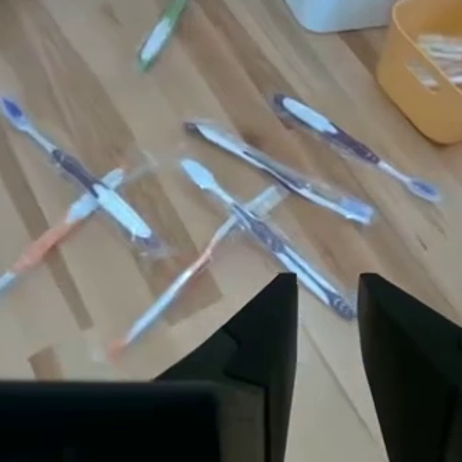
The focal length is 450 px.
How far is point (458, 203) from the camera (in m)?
0.438
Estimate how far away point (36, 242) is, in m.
0.325
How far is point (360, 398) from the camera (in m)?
0.330
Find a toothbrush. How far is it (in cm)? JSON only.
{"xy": [311, 120], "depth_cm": 43.4}
